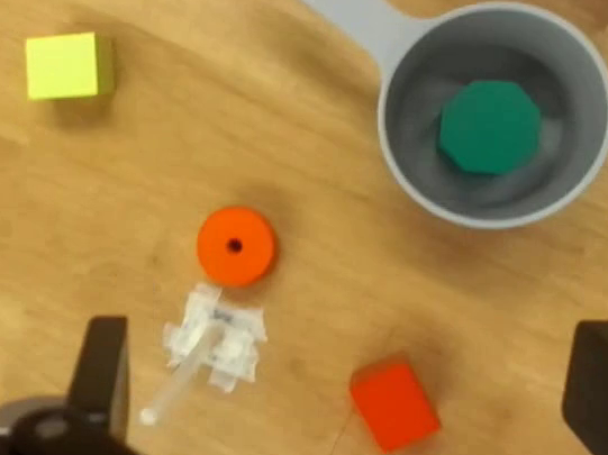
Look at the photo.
### Is the orange disc located at x=241, y=262 thinner than 0.73 inches across? Return JSON.
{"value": false}

### If the camera stays put, does the peg located at x=183, y=375 need to go right or left to end up horizontally centred? Return JSON.
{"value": "right"}

### How far should the peg located at x=183, y=375 move left/right, up/down and forward/back, in the camera's frame, to reach where the orange disc located at x=241, y=262 is? Answer in inches. Count right and down and forward as positive. Return JSON.
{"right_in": 1.0, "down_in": -1.8, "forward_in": 1.3}

